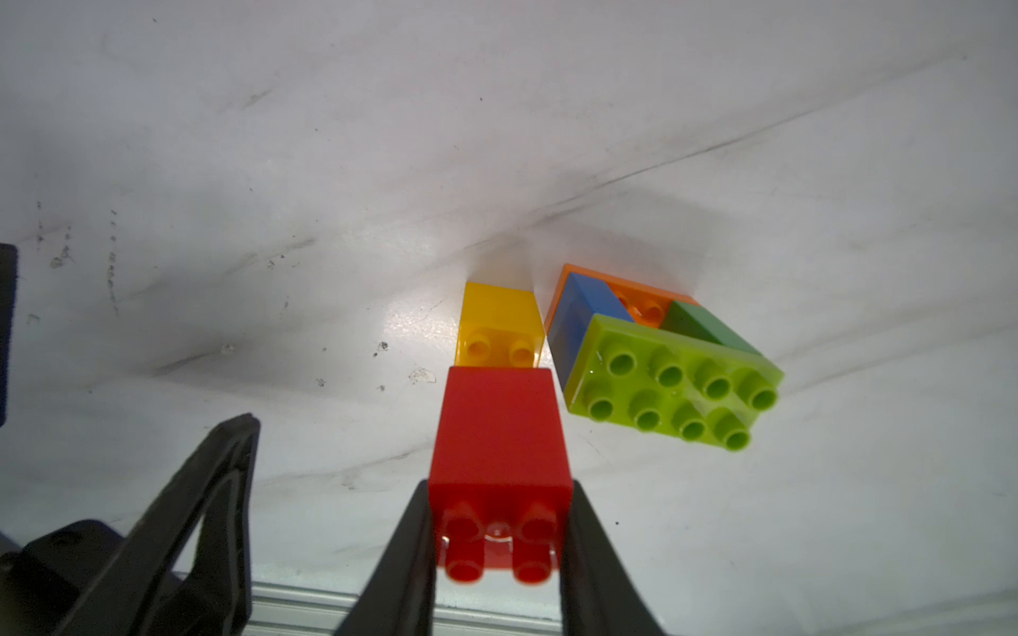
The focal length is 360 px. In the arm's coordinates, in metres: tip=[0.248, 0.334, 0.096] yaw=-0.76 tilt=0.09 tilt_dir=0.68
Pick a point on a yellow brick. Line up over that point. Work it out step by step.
Yellow brick: pixel (499, 324)
Where the gripper would land: (499, 507)
Offset right in the picture ≈ 0.001 m
Offset up in the picture ≈ 0.030 m
Picture right, in the arm's axes = (cos(yaw), sin(yaw)) = (cos(-0.76), sin(-0.76)) = (0.725, -0.689)
Picture up, in the arm's axes = (-sin(yaw), cos(yaw)) = (0.689, 0.725)
Move = offset right × picture right + offset up × picture up = 0.001 × (0.725, -0.689) + 0.030 × (0.689, 0.725) = (0.021, 0.021) m
Goal = tip + move = (0.248, 0.334) + (0.021, 0.021) = (0.269, 0.355) m
Distance to move = √(0.021² + 0.021²) = 0.030 m
Lined up to begin with (within 0.02 m)? 0.030 ≥ 0.02, so no
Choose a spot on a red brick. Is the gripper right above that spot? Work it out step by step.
Red brick: pixel (499, 430)
Where the gripper would land: (499, 507)
Offset right in the picture ≈ 0.001 m
Offset up in the picture ≈ 0.025 m
Picture right, in the arm's axes = (cos(yaw), sin(yaw)) = (cos(-0.76), sin(-0.76)) = (0.725, -0.689)
Picture up, in the arm's axes = (-sin(yaw), cos(yaw)) = (0.689, 0.725)
Move = offset right × picture right + offset up × picture up = 0.001 × (0.725, -0.689) + 0.025 × (0.689, 0.725) = (0.018, 0.017) m
Goal = tip + move = (0.248, 0.334) + (0.018, 0.017) = (0.266, 0.351) m
Distance to move = √(0.018² + 0.017²) = 0.025 m
Lined up (within 0.02 m)? 0.025 ≥ 0.02, so no
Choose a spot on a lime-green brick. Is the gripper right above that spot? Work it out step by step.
Lime-green brick: pixel (677, 380)
Where the gripper would land: (499, 507)
Offset right in the picture ≈ 0.056 m
Offset up in the picture ≈ 0.023 m
Picture right, in the arm's axes = (cos(yaw), sin(yaw)) = (cos(-0.76), sin(-0.76)) = (0.725, -0.689)
Picture up, in the arm's axes = (-sin(yaw), cos(yaw)) = (0.689, 0.725)
Move = offset right × picture right + offset up × picture up = 0.056 × (0.725, -0.689) + 0.023 × (0.689, 0.725) = (0.056, -0.022) m
Goal = tip + move = (0.248, 0.334) + (0.056, -0.022) = (0.304, 0.312) m
Distance to move = √(0.056² + (-0.022)²) = 0.060 m
Lined up (within 0.02 m)? 0.060 ≥ 0.02, so no
